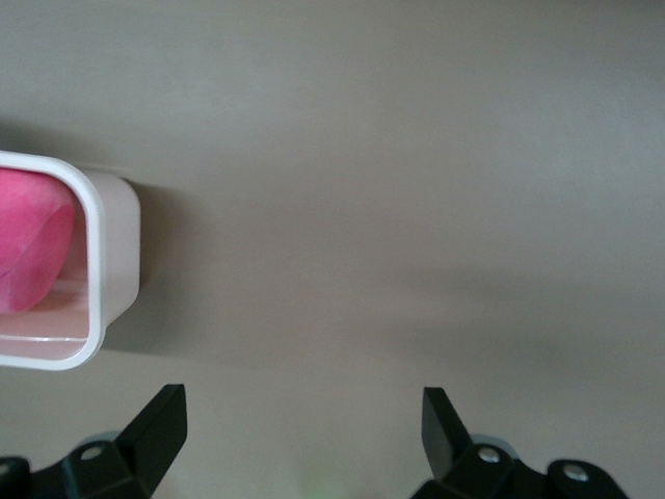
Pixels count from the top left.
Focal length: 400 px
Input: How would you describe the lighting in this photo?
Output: Dim and soft, with blurry shadows
Input: the spot at pixel (x=496, y=41) further than 9 inches from cam
True or false?
Output: True
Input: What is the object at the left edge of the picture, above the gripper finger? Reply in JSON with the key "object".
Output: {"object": "white plastic container with a pink item inside"}
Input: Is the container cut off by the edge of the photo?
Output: Yes, part of the container is out of frame.
Input: Is the toy near (x=30, y=250) at less than 40 inches from the camera? True or false?
Output: True
Input: whats closer to the camera the spot at pixel (x=550, y=114) or the spot at pixel (x=282, y=429)
Output: The spot at pixel (x=550, y=114)
